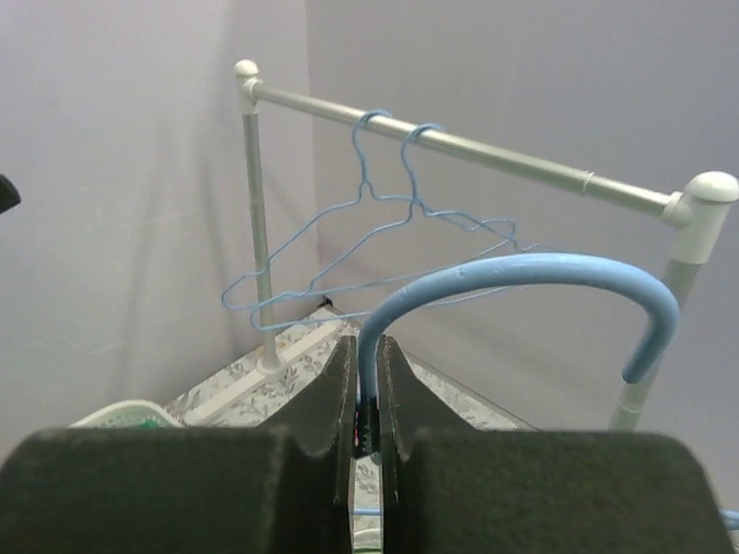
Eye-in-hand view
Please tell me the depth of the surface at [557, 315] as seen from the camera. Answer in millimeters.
About 733 mm

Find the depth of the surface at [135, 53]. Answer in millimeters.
About 631 mm

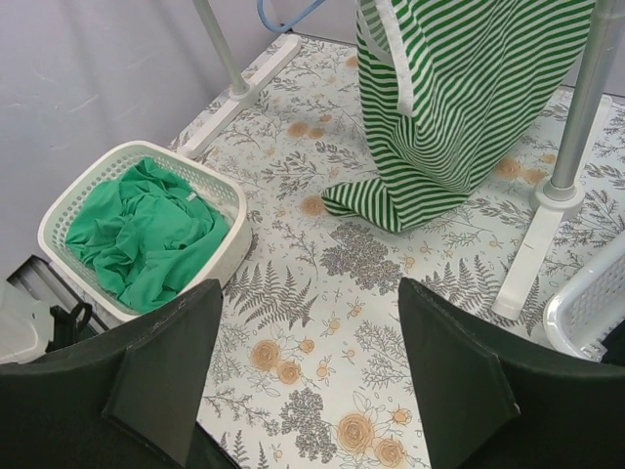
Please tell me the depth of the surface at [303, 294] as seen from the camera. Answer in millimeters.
About 530 mm

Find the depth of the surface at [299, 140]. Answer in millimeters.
About 692 mm

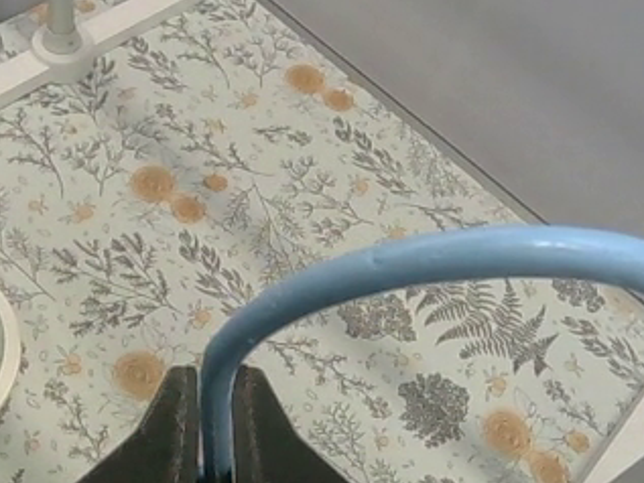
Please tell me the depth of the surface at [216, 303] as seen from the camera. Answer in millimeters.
About 641 mm

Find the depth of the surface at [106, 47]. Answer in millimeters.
About 763 mm

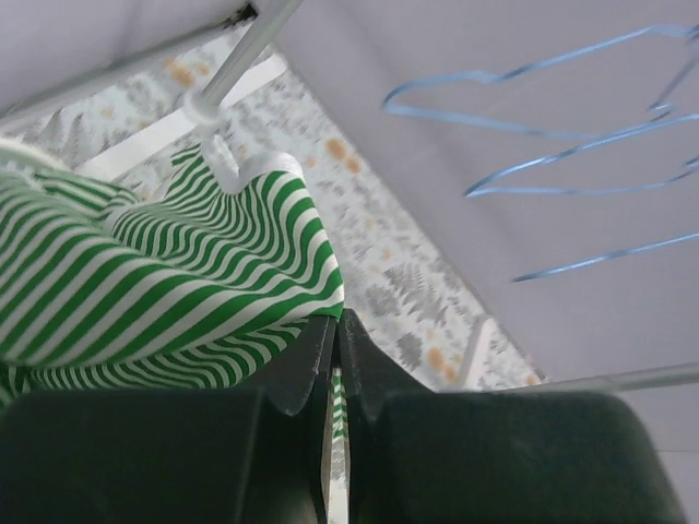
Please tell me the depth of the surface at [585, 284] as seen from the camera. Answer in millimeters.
About 740 mm

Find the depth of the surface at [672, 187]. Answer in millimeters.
About 582 mm

